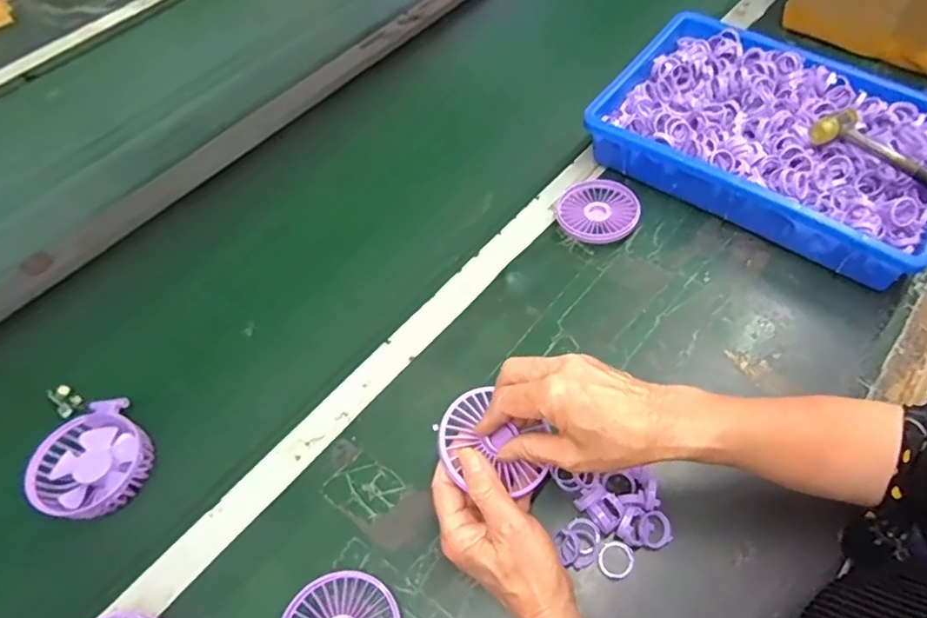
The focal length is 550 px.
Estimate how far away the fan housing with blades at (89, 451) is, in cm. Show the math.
Edge pixels: (34, 509), (141, 428)
Real size ≈ 11.8 cm
Size in the image = sqrt((141 - 34)^2 + (509 - 428)^2) = 134 px
Depth = focal length * real size / size in the image = 550 * 11.8 / 134 = 48.4 cm
